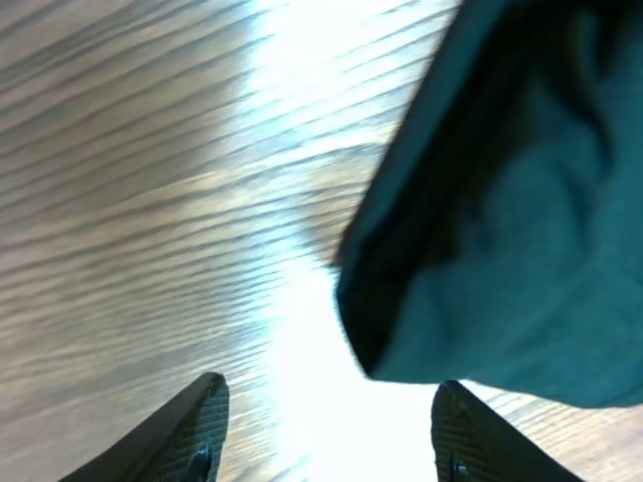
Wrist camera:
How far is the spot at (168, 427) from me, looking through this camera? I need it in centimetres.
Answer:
6.8
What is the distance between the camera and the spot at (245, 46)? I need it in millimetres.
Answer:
151
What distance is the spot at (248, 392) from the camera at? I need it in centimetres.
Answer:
21.8
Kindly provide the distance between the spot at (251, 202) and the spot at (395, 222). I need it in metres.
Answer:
0.064
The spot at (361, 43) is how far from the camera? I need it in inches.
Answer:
6.2
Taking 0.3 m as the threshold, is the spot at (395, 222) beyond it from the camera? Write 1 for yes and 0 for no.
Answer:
0
